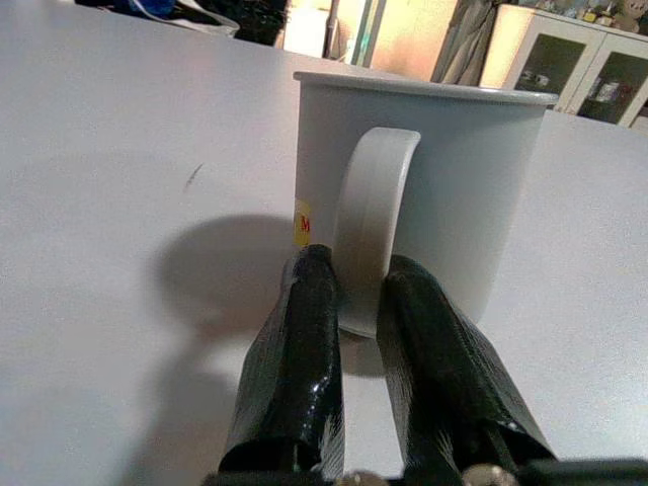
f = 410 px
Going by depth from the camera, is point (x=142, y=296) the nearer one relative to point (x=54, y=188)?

yes

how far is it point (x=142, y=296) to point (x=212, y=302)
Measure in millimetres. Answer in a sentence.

Measured point to point, point (x=142, y=296) and point (x=212, y=302) are 23 millimeters apart.

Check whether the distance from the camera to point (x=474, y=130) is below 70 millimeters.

no

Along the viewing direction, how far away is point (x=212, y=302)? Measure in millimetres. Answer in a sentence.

Looking through the camera, point (x=212, y=302) is about 143 millimeters away.

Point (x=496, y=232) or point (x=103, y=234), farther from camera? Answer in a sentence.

Given point (x=496, y=232) and point (x=103, y=234), the farther one from the lens is point (x=103, y=234).

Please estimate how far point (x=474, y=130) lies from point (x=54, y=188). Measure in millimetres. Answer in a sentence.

Taking depth into account, point (x=474, y=130) and point (x=54, y=188) are 174 millimeters apart.

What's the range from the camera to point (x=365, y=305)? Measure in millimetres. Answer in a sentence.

From where the picture was taken, point (x=365, y=305) is about 90 millimeters away.

